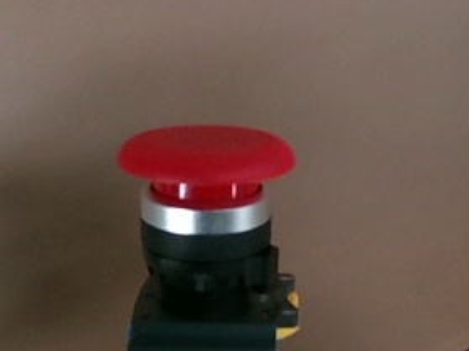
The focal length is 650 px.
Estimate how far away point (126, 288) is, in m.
0.428
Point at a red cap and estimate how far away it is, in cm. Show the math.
Position in the image: (199, 167)
Opposite edges: (121, 167), (293, 167)
Size in the image = 293 - 121 = 172 px
Actual size ≈ 3.9 cm
Distance from the camera = focal length * actual size / size in the image = 650 * 3.9 / 172 = 14.7 cm
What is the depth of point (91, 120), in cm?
39.8
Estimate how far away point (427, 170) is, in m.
0.402
